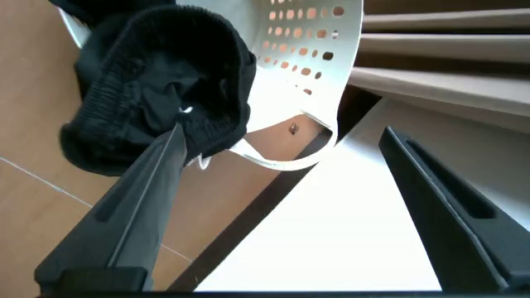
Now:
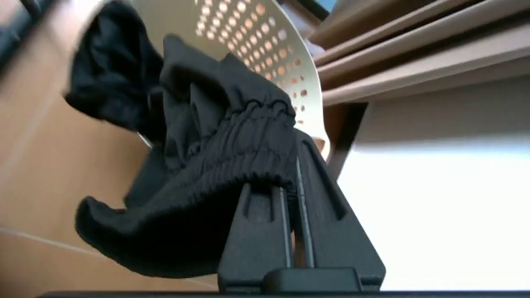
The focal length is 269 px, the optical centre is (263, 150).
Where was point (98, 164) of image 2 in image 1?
[45, 52]
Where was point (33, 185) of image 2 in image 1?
out of view
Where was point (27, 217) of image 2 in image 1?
out of view
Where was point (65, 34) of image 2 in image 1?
out of view
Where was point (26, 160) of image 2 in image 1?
out of view
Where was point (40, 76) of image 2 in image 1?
out of view
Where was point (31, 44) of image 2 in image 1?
out of view
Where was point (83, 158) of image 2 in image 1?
[24, 37]
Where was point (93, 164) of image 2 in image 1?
[37, 50]
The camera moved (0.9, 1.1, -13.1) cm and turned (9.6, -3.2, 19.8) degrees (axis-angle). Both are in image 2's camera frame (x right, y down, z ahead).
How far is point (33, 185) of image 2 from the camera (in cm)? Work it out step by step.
Same point in image 1: out of view, so can't triangulate
Estimated depth ~ 58.9 cm
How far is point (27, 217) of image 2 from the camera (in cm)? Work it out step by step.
Same point in image 1: out of view, so can't triangulate
Estimated depth ~ 59.0 cm
